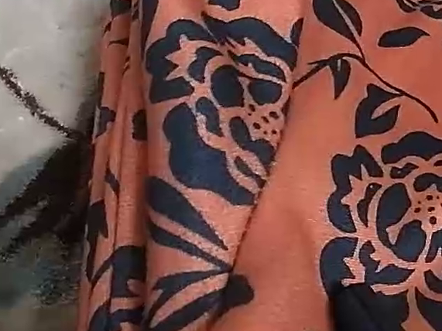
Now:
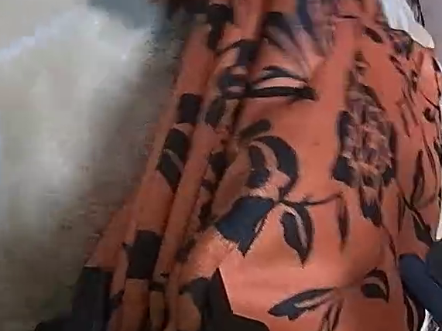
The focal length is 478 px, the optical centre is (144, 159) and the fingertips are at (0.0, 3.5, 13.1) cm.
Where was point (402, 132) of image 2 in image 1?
out of view
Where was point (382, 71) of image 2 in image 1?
[435, 81]
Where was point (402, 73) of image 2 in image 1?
out of view
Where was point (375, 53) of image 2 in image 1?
[413, 64]
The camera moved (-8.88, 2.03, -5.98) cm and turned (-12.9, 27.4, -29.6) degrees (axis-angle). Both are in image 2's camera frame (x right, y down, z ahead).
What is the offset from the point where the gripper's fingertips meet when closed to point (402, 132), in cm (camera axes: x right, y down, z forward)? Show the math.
Match in image 1: out of view, so can't triangulate
Estimated depth ≈ 22.6 cm
Right of the camera ≈ 13.7 cm
Down from the camera ≈ -1.4 cm
From the fingertips = (right, down, depth) - fingertips = (13.7, -1.4, 22.6) - (0.0, 3.5, 13.1) = (13.7, -4.9, 9.5) cm
Would closing now pinch that exact spot? no
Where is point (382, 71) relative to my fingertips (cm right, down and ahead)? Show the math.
Match in image 1: (435, 81)
Lens distortion: noticeable, but triangulation still works here
Without the rotation = (435, 81) rotated by (12.9, -27.4, 29.6) degrees = (214, 73)
Disparity in x = 214 - 382 = -168 px
Pixels from centre = 214 - 144 = 70 px
Depth = (focal length * move right - pixels from centre * move ahead) / disparity = (478 * (-8.88) - 70 * (-5.98)) / (-168) = (-4244.64 - (-418.6)) / (-168) = -3826.04 / (-168) = 22.8 cm
Right of the camera ≈ 12.7 cm
Down from the camera ≈ -4.7 cm
From the fingertips = (right, down, depth) - fingertips = (12.7, -4.7, 22.8) - (0.0, 3.5, 13.1) = (12.7, -8.2, 9.7) cm
Would closing now pinch that exact spot? no
